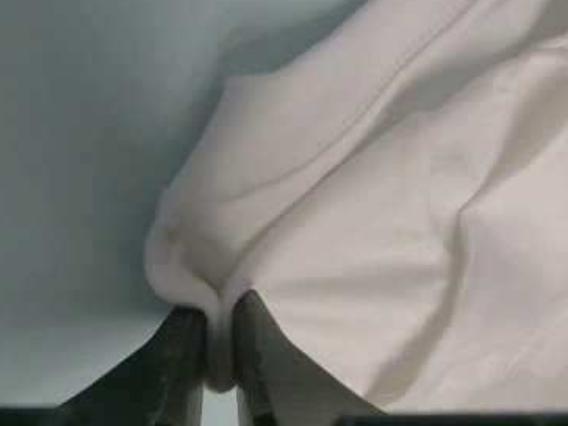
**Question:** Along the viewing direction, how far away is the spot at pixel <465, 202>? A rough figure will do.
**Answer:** 7 in.

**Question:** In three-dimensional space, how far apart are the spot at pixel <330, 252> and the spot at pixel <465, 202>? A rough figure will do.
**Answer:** 2 in.

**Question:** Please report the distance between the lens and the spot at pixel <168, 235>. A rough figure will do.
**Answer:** 5 in.

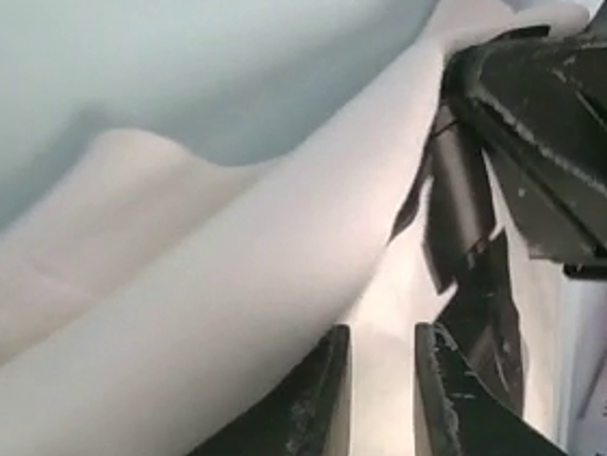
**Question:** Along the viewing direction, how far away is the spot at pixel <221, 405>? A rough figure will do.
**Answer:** 5 in.

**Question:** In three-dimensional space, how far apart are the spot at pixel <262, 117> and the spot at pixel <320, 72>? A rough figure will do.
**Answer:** 1 in.

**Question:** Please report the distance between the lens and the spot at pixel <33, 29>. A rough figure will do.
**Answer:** 4 in.

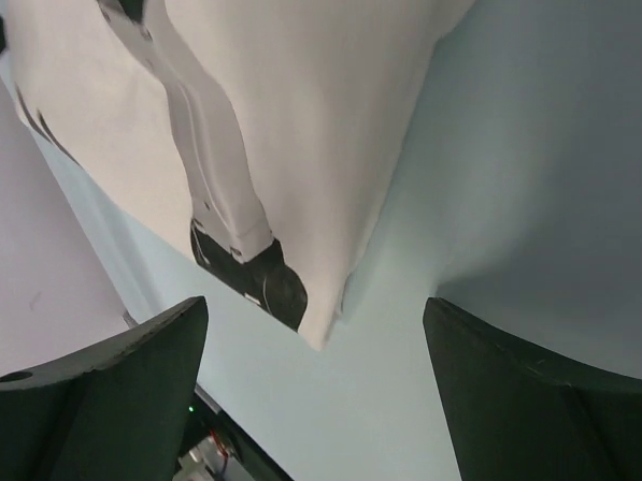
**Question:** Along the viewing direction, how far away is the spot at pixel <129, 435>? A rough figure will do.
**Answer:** 3 in.

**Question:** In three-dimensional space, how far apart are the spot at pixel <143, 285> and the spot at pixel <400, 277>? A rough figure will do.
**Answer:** 18 in.

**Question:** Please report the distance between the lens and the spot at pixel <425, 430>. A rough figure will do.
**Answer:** 9 in.

